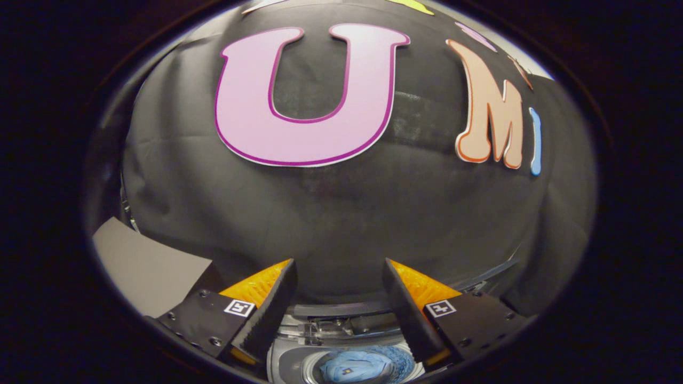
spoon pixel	No spoon in this image
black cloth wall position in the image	(331, 214)
